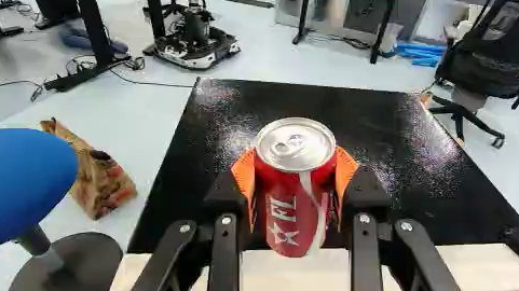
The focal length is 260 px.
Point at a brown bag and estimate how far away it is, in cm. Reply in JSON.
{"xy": [95, 175], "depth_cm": 91.9}
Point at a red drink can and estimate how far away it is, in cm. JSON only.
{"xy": [295, 217], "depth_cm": 18.4}
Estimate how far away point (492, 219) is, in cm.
32.5
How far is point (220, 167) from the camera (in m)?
0.335
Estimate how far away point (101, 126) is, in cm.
143.1
